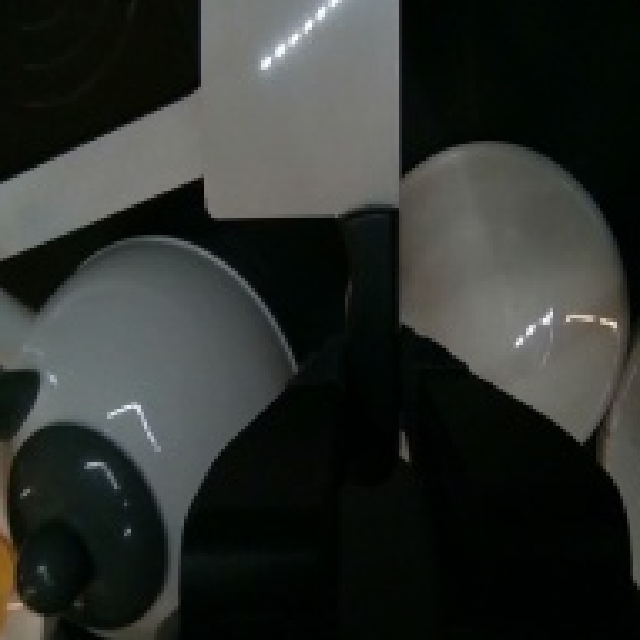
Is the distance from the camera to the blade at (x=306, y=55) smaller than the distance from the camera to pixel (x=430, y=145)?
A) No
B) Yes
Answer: B
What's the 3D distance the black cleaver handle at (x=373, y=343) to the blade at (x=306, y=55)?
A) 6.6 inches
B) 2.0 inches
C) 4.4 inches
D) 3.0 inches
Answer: B
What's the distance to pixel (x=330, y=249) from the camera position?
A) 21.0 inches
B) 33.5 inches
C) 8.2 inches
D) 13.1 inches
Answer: C
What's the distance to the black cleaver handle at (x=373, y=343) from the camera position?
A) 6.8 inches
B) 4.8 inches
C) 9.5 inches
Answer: B
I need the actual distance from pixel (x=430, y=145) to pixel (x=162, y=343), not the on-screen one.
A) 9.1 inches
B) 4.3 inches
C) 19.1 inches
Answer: B
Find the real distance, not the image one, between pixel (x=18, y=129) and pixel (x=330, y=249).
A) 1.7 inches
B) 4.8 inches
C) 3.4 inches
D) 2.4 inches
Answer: B
